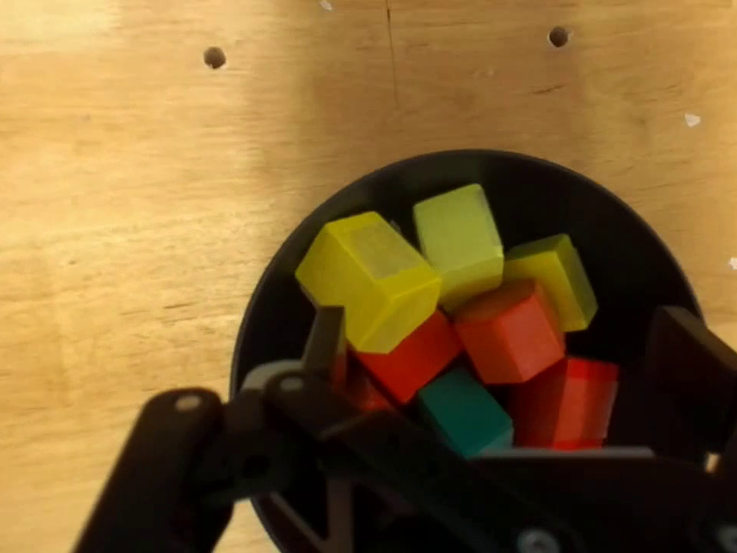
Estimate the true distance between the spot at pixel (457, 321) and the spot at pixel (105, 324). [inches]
Approximately 6.1 inches.

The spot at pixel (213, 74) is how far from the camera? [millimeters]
I'd estimate 257 millimeters.

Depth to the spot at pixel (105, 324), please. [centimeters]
Approximately 25.3 centimeters.

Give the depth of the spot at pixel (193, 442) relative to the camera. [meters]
I'd estimate 0.096 meters.

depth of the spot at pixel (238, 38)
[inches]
Roughly 10.1 inches from the viewpoint.

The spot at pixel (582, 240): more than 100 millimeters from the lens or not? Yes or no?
Yes

